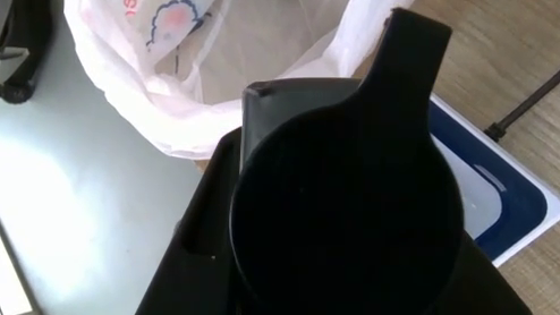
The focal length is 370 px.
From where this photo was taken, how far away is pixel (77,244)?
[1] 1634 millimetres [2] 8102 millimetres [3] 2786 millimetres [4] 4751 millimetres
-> [1] 1634 millimetres
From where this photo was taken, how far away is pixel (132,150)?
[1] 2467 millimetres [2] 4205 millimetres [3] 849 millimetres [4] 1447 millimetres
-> [4] 1447 millimetres
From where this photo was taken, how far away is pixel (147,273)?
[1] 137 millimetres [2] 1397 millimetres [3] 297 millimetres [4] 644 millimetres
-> [2] 1397 millimetres
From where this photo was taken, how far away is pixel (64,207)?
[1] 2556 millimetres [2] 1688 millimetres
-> [2] 1688 millimetres
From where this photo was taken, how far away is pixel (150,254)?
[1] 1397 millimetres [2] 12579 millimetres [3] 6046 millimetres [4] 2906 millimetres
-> [1] 1397 millimetres
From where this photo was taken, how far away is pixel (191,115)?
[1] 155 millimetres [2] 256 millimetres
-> [2] 256 millimetres
